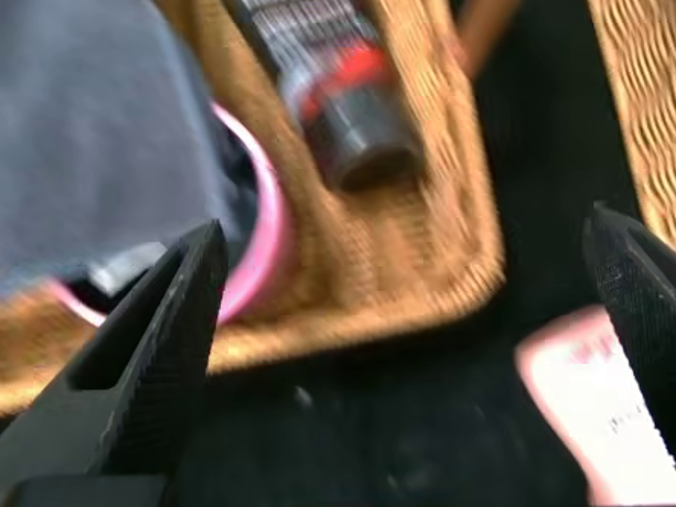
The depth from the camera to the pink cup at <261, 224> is 17.8 cm.
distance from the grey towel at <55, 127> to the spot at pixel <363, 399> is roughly 16.9 cm
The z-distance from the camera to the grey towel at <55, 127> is 16.7 cm.
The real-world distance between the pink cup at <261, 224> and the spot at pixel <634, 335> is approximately 12.3 cm.
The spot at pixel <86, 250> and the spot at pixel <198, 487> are 12.5 cm apart.
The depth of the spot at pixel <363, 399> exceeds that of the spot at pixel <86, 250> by 7.0 cm.
